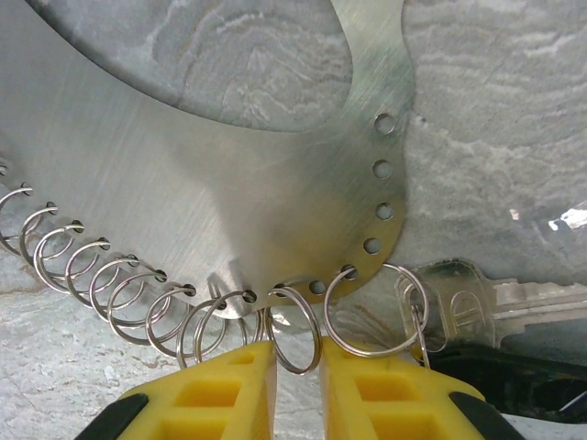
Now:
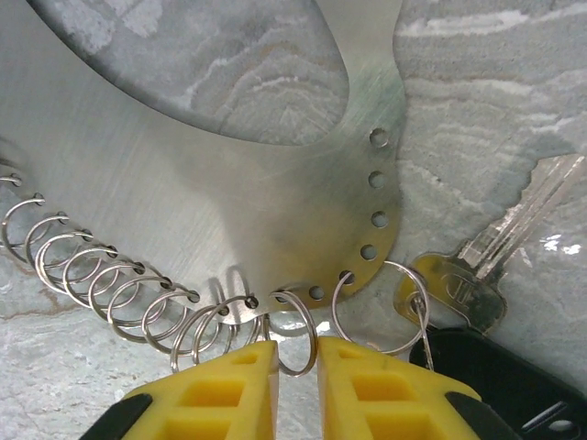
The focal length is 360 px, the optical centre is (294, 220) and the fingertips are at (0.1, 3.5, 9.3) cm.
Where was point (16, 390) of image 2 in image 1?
[10, 371]
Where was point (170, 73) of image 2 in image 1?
[127, 20]
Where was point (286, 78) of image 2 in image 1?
[251, 15]
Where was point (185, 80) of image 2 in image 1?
[144, 26]
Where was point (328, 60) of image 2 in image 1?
out of view
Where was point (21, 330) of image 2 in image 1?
[7, 309]
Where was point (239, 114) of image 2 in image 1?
[204, 61]
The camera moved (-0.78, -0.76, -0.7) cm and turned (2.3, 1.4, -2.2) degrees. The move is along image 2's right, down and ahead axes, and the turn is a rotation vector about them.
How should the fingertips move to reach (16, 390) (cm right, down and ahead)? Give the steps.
Match in image 1: (10, 371)
Lens distortion: small
With the camera's turn undone = (10, 371) rotated by (-2.3, -1.4, 2.2) degrees = (-16, 380)
Shift in x = -16 - 16 = -32 px
Pixels from centre = -16 - 294 = -310 px
Depth = (focal length × move right - pixels from centre × move ahead) / shift = (360 × (-0.78) - (-310) × (-0.7)) / (-32) = (-280.8 - 217) / (-32) = -497.8 / (-32) = 15.6 cm
Right of the camera ≈ -12.2 cm
Down from the camera ≈ 7.5 cm
Offset = (right, down, depth) - fingertips = (-12.2, 7.5, 15.6) - (0.1, 3.5, 9.3) = (-12.3, 4.0, 6.3) cm
Would closing now pinch that exact spot? no
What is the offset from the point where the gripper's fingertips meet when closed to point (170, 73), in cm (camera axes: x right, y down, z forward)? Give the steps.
Match in image 1: (127, 20)
Lens distortion: small
With the camera's turn undone = (127, 20) rotated by (-2.3, -1.4, 2.2) degrees = (127, 30)
Shift in x = 127 - 170 = -43 px
Pixels from centre = 127 - 294 = -167 px
Depth = (focal length × move right - pixels from centre × move ahead) / shift = (360 × (-0.78) - (-167) × (-0.7)) / (-43) = (-280.8 - 116.9) / (-43) = -397.7 / (-43) = 9.2 cm
Right of the camera = (x - centre x) × depth / focal length = (170 - 294) × 9.2 / 360 = -3.2 cm
Down from the camera = (y - centre y) × depth / focal length = (73 - 220) × 9.2 / 360 = -3.8 cm
Offset = (right, down, depth) - fingertips = (-3.2, -3.8, 9.2) - (0.1, 3.5, 9.3) = (-3.3, -7.3, -0.1) cm
Would closing now pinch that exact spot? no
